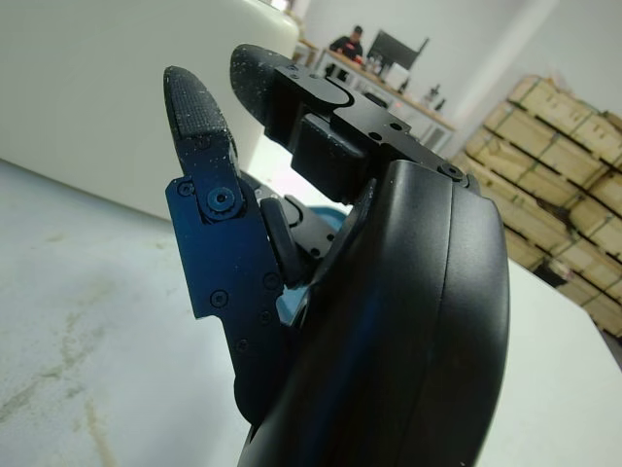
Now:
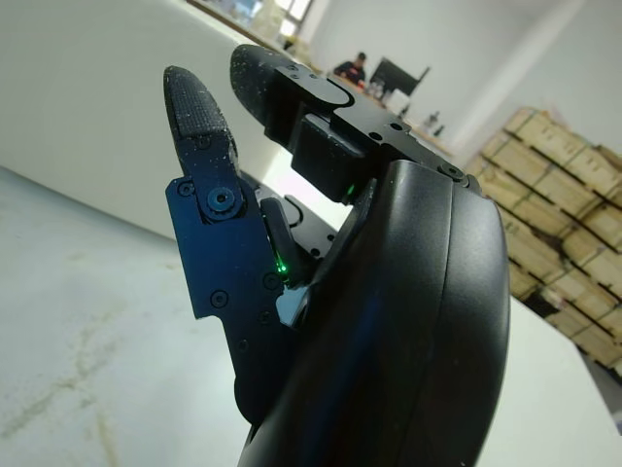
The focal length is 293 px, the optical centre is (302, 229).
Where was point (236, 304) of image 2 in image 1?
on the gripper
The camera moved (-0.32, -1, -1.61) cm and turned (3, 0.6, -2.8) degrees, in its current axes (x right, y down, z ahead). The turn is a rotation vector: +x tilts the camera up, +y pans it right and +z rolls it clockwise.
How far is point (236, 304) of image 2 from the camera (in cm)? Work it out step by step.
Same point in image 1: it moves with the camera, so can't triangulate
Depth by eye ≈ 7.0 cm
